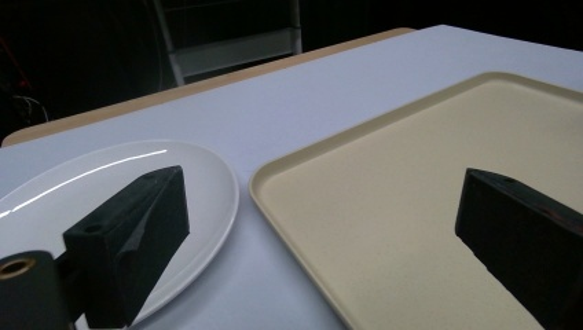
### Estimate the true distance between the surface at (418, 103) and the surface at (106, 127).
37.3 cm

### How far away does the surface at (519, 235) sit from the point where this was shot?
7.4 cm

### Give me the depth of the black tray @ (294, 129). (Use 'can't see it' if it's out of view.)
can't see it

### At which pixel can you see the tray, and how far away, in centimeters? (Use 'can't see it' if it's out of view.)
(411, 172), 26.2 cm

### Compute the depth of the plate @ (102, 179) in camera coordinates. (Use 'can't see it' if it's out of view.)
27.8 cm

